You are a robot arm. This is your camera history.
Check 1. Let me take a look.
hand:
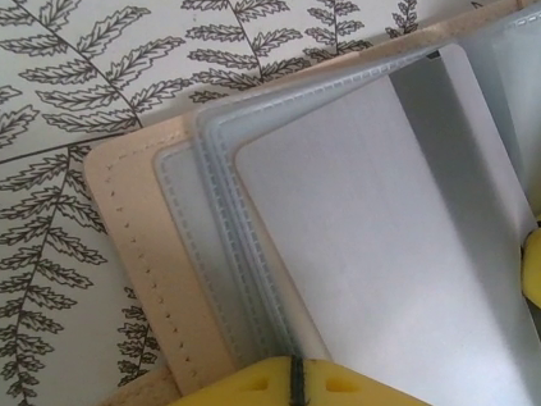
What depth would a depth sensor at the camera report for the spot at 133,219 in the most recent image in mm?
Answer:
88 millimeters.
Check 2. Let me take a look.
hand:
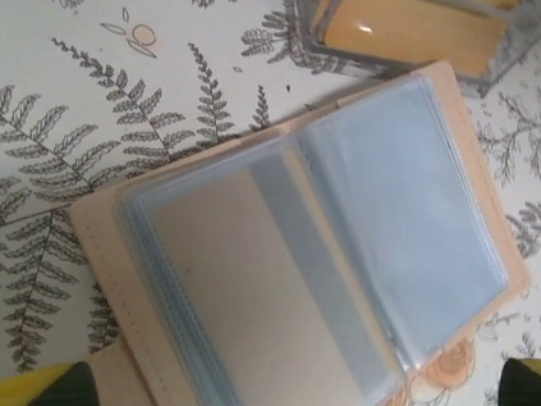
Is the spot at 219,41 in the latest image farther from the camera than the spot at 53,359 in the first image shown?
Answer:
Yes.
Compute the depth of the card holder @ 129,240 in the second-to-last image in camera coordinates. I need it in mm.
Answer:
88 millimeters.
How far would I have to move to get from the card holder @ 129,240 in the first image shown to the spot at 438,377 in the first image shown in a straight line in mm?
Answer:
68 millimeters.
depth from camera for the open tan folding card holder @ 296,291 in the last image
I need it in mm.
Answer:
161 millimeters.
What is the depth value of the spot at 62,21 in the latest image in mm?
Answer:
154 millimeters.
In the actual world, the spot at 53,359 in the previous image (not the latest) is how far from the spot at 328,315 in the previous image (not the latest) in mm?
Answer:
50 millimeters.
